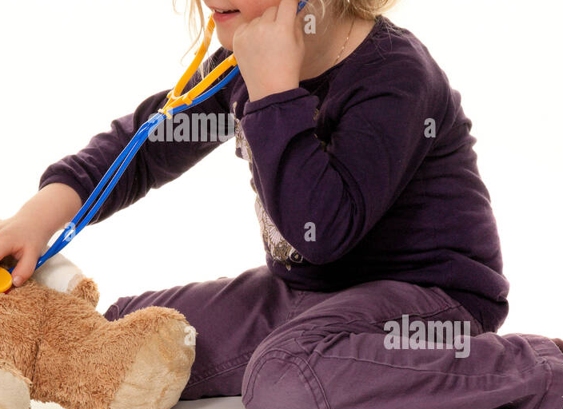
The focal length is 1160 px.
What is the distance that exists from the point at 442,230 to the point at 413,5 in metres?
1.16

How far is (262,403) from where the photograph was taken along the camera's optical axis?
118 cm

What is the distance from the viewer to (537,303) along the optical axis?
176 centimetres

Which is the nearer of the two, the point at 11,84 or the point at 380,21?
the point at 380,21

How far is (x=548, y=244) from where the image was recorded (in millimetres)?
2095

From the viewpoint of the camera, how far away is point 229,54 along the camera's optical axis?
141 cm

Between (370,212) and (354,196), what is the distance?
0.9 inches

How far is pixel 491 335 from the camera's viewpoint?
4.17ft

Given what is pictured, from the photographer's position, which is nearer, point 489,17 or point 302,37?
point 302,37

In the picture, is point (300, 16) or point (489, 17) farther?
point (489, 17)

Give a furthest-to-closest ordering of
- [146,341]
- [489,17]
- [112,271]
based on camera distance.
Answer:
1. [489,17]
2. [112,271]
3. [146,341]

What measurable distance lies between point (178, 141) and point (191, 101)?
0.16 m

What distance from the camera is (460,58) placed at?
2.47 m

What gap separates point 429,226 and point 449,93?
0.50 feet

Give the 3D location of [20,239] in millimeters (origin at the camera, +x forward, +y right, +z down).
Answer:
(1275, -290, 39)

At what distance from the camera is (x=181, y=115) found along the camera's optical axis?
59.4 inches

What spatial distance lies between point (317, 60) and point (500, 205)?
1089 mm

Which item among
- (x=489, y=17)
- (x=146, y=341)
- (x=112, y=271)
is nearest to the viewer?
(x=146, y=341)

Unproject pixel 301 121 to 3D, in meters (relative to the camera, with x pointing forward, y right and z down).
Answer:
(1.18, 0.02, -0.08)

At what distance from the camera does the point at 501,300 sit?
1.38 metres

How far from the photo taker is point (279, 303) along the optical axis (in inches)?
54.4

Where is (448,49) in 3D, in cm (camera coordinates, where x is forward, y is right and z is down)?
(247, 35, -33)

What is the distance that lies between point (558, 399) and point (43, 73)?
1.39m
